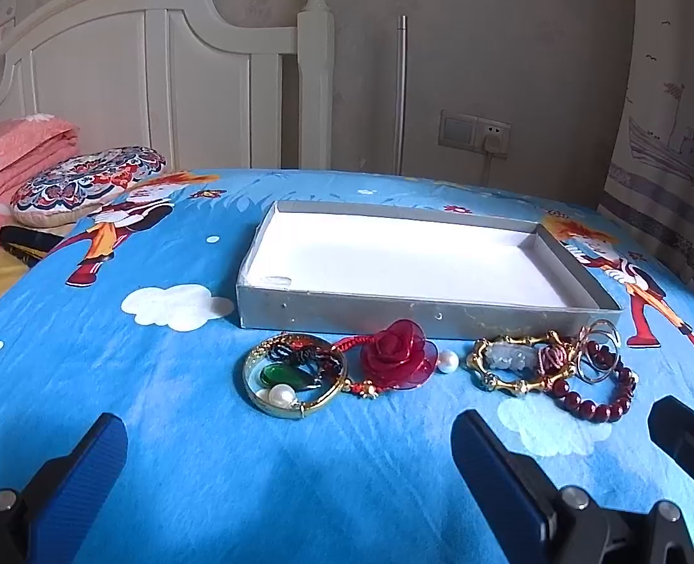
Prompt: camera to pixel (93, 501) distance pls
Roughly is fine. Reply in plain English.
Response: The distance from the camera to pixel (93, 501) comes out to 71mm.

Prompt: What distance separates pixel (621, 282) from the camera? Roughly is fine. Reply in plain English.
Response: Pixel (621, 282) lies at roughly 378mm from the camera.

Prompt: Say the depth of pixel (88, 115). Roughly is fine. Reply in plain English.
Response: In this image, the depth of pixel (88, 115) is roughly 962mm.

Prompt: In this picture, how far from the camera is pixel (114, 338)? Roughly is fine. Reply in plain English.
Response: The camera sees pixel (114, 338) at a depth of 232mm.

